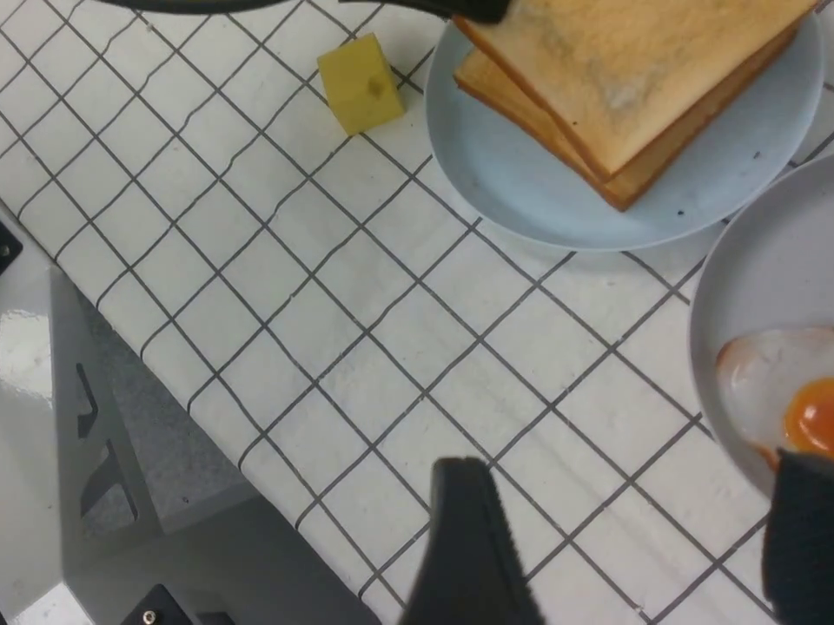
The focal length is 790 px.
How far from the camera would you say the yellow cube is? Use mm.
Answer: 432 mm.
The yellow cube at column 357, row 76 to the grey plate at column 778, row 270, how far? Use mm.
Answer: 230 mm.
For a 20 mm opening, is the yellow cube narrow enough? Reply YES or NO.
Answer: NO.
